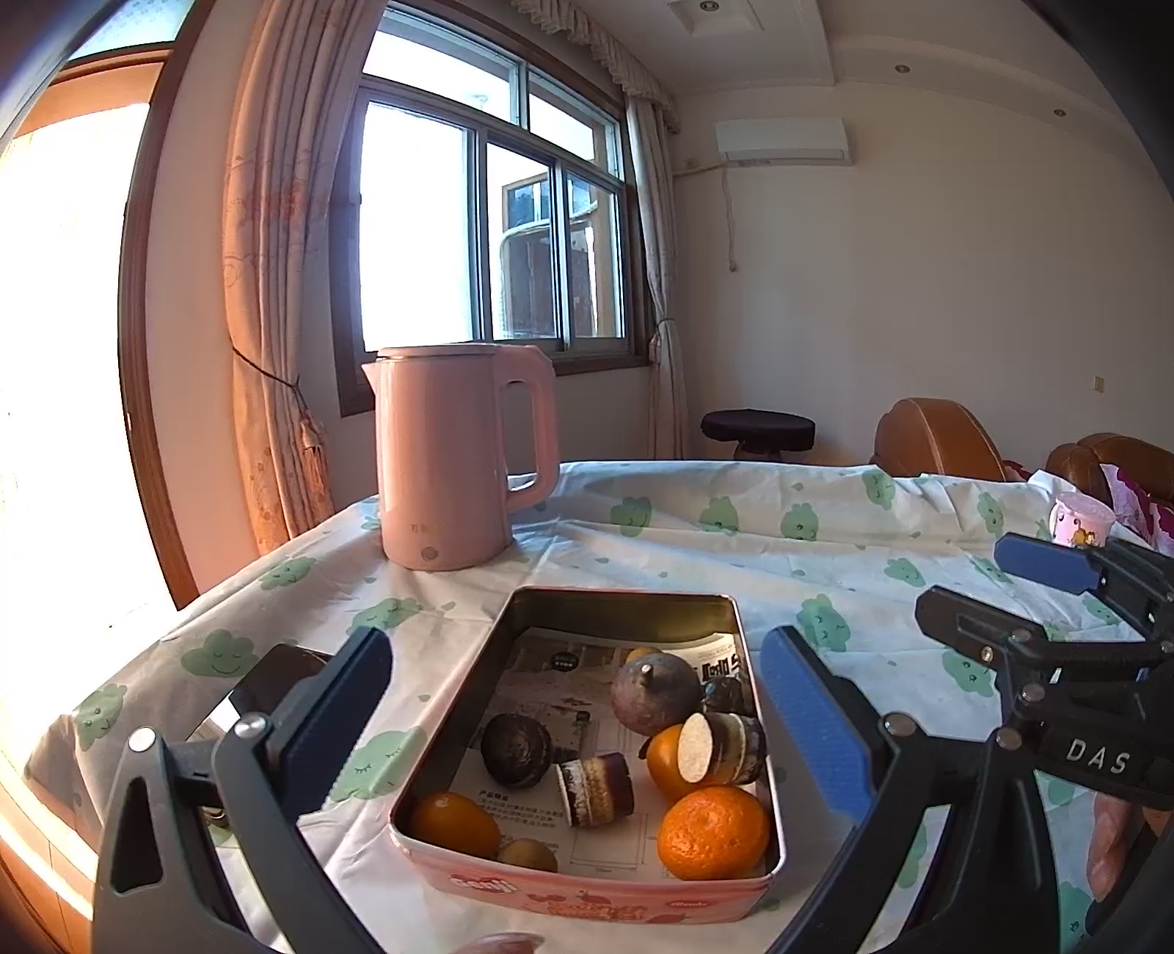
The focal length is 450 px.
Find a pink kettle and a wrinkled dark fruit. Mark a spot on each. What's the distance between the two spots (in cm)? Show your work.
Pink kettle: at (446, 498), depth ≈ 40.8 cm
Wrinkled dark fruit: at (658, 687), depth ≈ 20.8 cm
Offset in the image plane ≈ 18.7 cm
Depth offset = 40.8 - 20.8 = 20.0 cm
Total distance = sqrt(offset in the image plane^2 + depth offset^2) = sqrt(18.7^2 + 20.0^2) = 27.4 cm
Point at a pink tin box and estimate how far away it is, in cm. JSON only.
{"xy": [621, 882], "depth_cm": 10.7}
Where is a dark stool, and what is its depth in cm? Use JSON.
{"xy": [764, 435], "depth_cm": 195.6}
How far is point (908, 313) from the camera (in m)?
1.777
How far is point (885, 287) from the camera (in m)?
1.803
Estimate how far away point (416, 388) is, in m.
0.373
